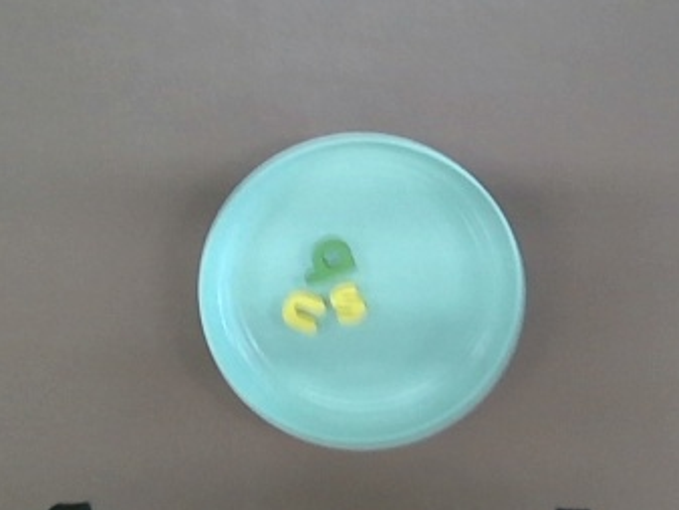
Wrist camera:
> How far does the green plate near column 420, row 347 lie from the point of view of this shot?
51.1 cm
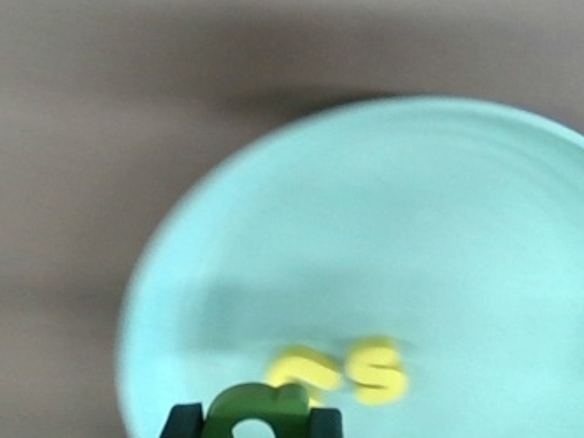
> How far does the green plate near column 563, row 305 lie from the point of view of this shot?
24.5 cm
